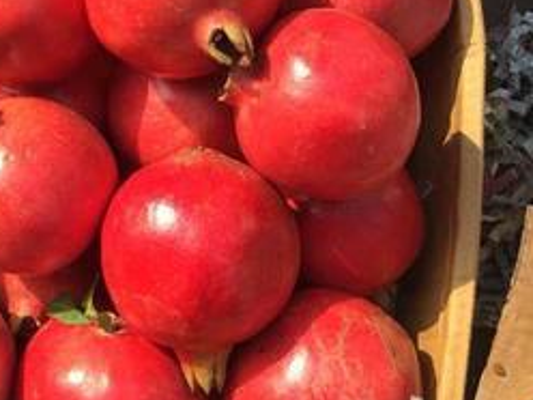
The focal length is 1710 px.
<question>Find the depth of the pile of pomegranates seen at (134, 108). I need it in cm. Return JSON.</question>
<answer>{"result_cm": 80.2}</answer>
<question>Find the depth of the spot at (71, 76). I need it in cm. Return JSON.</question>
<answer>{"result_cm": 82.2}</answer>
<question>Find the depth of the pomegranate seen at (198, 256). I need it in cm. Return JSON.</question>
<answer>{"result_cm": 73.4}</answer>
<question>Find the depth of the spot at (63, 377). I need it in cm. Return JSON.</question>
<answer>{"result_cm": 76.2}</answer>
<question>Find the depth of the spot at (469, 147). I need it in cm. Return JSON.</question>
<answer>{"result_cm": 81.7}</answer>
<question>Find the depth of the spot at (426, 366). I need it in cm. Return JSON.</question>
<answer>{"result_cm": 79.0}</answer>
